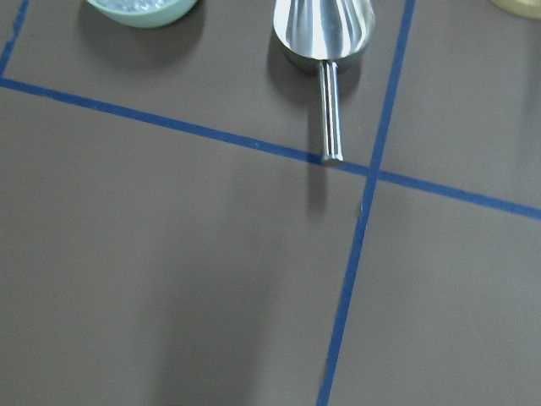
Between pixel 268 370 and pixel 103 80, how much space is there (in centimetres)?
33.1

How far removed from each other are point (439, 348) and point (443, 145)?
194 millimetres

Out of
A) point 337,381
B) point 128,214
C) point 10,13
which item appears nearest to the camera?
point 337,381

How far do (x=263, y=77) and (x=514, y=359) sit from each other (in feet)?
1.18

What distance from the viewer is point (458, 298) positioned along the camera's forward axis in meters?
0.36

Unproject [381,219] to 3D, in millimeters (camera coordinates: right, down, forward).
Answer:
(106, 17, 377)

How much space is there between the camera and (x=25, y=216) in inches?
15.06

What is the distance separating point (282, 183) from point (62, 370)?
10.56 inches

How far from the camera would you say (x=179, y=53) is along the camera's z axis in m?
0.41

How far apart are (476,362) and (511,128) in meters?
0.23

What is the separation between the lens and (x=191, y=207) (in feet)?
1.25

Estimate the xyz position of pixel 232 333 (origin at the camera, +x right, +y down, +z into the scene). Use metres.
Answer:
(-0.037, 0.122, 0.362)

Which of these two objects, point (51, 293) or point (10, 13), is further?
point (10, 13)

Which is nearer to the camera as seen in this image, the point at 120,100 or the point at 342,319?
the point at 342,319

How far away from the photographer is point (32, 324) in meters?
0.37

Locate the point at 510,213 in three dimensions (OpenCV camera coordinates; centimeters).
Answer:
(23.1, 1.1, 37.6)

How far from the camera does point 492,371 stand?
35.3cm

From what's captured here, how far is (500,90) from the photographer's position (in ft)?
1.30

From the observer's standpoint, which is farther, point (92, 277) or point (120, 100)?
point (120, 100)

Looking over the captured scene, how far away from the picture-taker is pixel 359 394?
1.154 ft

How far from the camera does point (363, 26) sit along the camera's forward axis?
1.221 feet

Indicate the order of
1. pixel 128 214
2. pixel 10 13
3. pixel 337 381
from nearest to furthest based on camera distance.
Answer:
pixel 337 381 < pixel 128 214 < pixel 10 13

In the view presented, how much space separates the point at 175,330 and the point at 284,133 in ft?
0.71
